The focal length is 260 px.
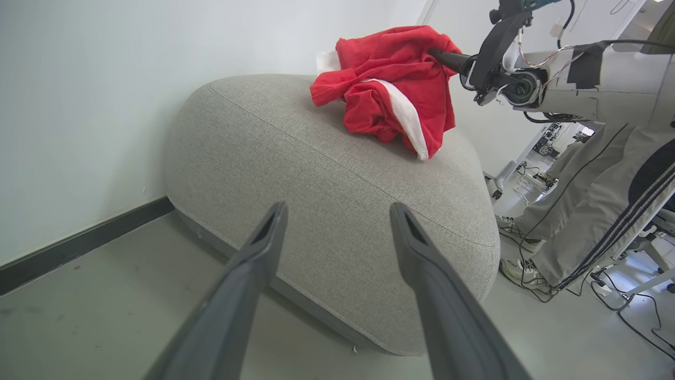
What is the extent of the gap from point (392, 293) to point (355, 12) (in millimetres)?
842

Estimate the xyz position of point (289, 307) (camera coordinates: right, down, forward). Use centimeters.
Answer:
(-10.9, 22.7, 54.7)

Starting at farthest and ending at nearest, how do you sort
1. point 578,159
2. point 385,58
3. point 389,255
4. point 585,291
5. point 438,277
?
1. point 585,291
2. point 578,159
3. point 385,58
4. point 389,255
5. point 438,277

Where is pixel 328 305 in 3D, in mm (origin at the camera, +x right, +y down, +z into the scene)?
(-19, 172, 424)

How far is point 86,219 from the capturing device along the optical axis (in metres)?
0.43

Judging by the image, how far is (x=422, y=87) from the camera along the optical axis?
1.295 ft

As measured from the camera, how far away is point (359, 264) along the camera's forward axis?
0.37m

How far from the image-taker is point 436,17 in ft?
4.54

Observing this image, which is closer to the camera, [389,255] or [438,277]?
[438,277]

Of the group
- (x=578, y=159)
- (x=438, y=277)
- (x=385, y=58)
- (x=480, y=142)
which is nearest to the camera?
(x=438, y=277)

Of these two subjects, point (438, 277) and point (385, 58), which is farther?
point (385, 58)

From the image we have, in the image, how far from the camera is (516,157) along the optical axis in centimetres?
179.9

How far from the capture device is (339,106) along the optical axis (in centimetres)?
44.7

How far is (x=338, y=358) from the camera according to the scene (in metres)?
0.51

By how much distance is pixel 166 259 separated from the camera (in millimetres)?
512

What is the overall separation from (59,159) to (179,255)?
266mm

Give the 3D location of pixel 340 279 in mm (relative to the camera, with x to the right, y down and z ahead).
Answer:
(1, 118, 394)

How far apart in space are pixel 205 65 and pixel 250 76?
0.278 ft

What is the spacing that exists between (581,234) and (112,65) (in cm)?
124.8

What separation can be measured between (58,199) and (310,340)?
49.2cm

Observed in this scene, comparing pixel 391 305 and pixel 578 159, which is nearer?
pixel 391 305

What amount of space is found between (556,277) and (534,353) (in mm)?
325

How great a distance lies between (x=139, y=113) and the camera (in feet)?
1.34
